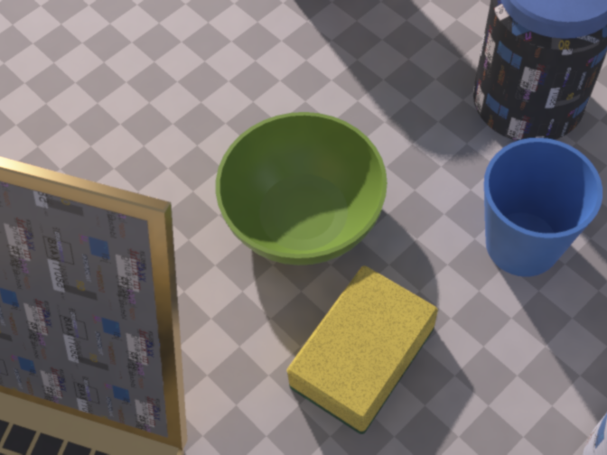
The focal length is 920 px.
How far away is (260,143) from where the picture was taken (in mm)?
658

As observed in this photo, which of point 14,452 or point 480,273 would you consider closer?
point 14,452

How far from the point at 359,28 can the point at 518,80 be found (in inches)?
6.68

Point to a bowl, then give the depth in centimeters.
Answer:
(301, 188), 66.8 centimeters

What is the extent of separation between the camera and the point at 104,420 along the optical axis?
22.65 inches

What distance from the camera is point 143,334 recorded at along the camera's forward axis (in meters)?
0.498

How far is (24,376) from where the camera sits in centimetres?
56.8

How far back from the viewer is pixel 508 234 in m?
0.575

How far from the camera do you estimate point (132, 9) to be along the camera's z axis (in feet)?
2.507

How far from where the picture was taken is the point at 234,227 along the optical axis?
60.7 cm

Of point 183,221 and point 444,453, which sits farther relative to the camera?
point 183,221

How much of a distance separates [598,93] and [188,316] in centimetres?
35.4

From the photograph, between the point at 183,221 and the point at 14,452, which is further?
the point at 183,221

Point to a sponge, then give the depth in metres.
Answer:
(362, 348), 0.576 metres

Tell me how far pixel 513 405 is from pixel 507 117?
208 mm

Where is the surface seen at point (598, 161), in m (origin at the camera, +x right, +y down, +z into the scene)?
(0.217, -0.049, 0.673)

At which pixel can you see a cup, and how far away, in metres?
(537, 203), 0.639 metres

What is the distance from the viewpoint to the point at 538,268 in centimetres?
61.5

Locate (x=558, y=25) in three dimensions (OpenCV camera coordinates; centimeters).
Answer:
(15.9, -12.6, 57.1)

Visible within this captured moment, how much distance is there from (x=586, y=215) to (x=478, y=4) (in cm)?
24.6
